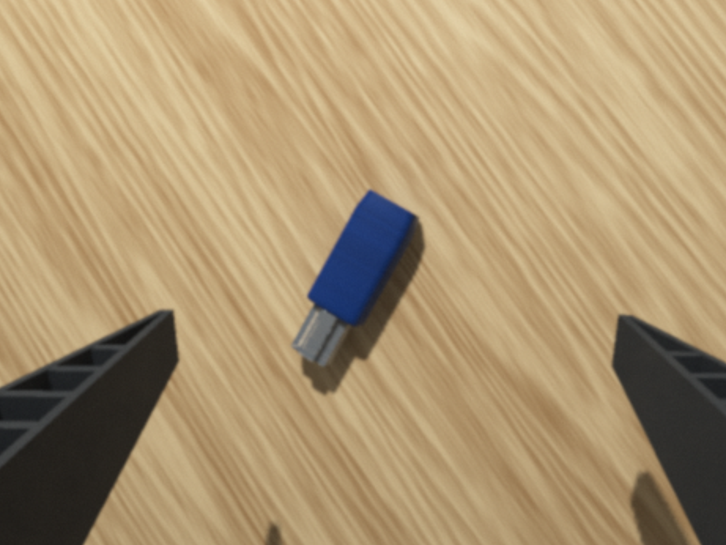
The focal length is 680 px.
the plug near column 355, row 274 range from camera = 7.5 inches.
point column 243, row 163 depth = 8.4 inches.
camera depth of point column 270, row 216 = 8.3 inches.
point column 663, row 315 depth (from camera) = 7.2 inches.
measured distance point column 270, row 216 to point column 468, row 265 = 2.5 inches.
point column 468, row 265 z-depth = 7.7 inches.
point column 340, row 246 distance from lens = 7.6 inches.
